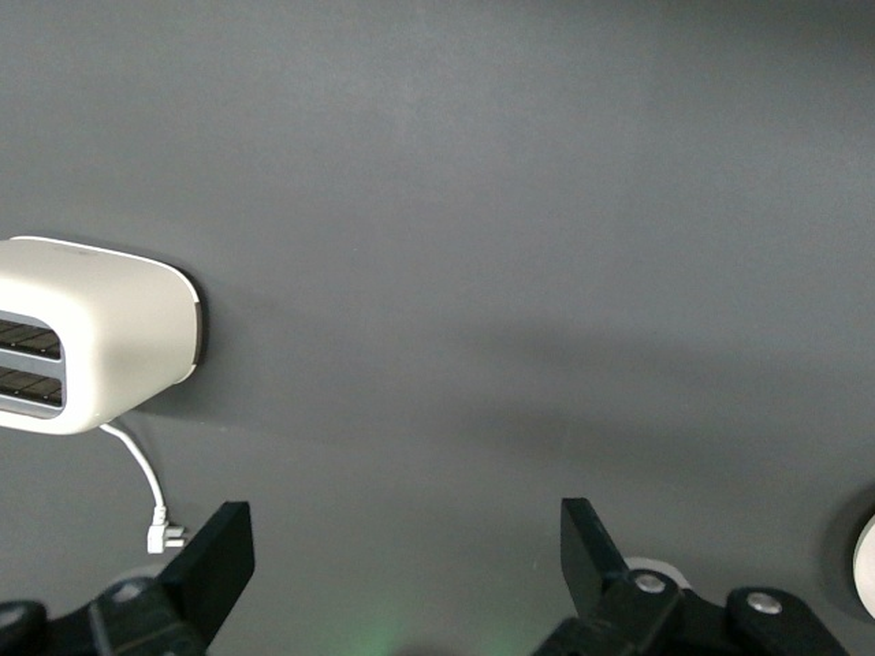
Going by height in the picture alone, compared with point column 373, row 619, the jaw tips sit higher.
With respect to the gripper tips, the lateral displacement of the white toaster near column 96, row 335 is 0.262 m to the left.
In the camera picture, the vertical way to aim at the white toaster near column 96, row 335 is up.
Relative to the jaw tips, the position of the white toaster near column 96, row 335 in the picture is higher.
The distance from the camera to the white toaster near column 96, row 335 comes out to 0.414 m.
